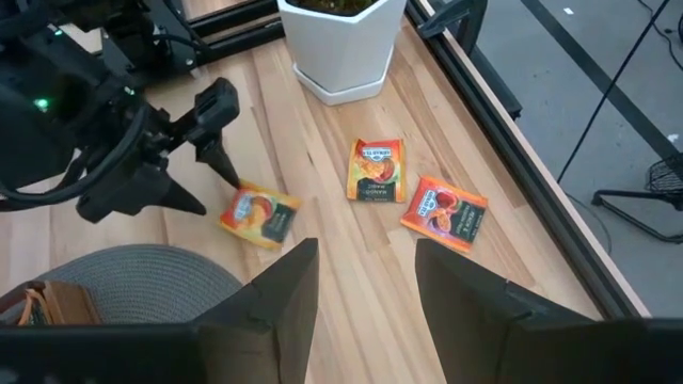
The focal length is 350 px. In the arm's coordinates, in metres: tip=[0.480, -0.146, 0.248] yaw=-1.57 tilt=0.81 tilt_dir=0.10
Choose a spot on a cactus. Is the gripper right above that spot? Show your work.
Cactus: pixel (342, 44)
Where the gripper would land: (376, 325)
Offset right in the image ≈ -0.022 m
Offset up in the image ≈ 0.255 m
Image right, in the arm's axes = (cos(yaw), sin(yaw)) = (cos(-1.57), sin(-1.57)) = (0.001, -1.000)
Image up, in the arm's axes = (-sin(yaw), cos(yaw)) = (1.000, 0.001)
Move = offset right × image right + offset up × image up = -0.022 × (0.001, -1.000) + 0.255 × (1.000, 0.001) = (0.255, 0.022) m
Goal = tip + move = (0.480, -0.146) + (0.255, 0.022) = (0.735, -0.124) m
Distance to move = √(0.255² + 0.022²) = 0.256 m
Lined up (within 0.02 m)? 0.256 ≥ 0.02, so no
